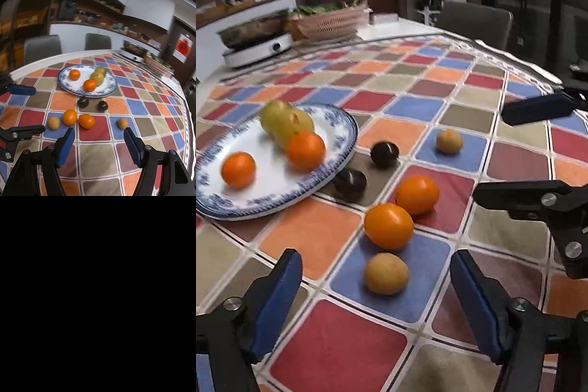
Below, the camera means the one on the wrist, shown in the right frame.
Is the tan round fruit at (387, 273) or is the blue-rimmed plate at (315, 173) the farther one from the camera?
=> the blue-rimmed plate
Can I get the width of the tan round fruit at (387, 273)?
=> 2.9 centimetres
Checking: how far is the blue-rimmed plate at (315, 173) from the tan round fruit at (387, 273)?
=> 13.1 centimetres
